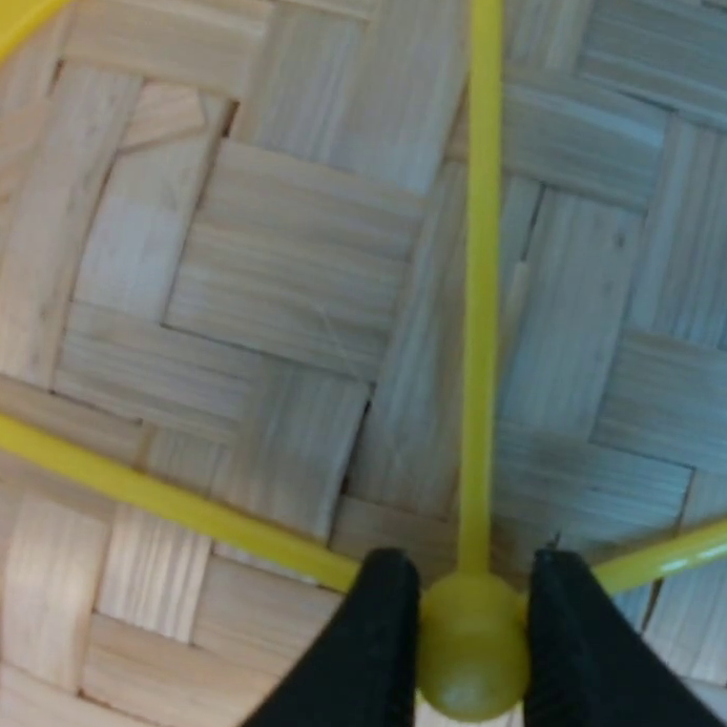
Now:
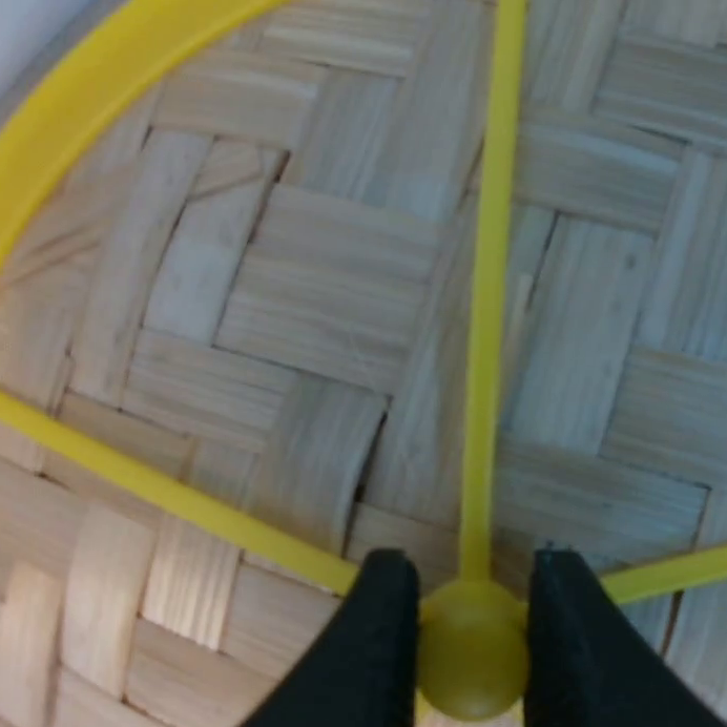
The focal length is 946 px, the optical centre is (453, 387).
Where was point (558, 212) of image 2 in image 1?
[544, 185]
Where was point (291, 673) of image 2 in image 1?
on the gripper
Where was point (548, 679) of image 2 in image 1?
on the gripper
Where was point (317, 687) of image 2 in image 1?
on the gripper
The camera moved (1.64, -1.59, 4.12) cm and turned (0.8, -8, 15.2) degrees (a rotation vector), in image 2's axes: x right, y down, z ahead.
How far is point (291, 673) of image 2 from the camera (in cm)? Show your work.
Same point in image 1: it moves with the camera, so can't triangulate
Estimated depth ≈ 8.8 cm
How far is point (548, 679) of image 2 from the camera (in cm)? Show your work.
Same point in image 1: it moves with the camera, so can't triangulate
Estimated depth ≈ 10.0 cm
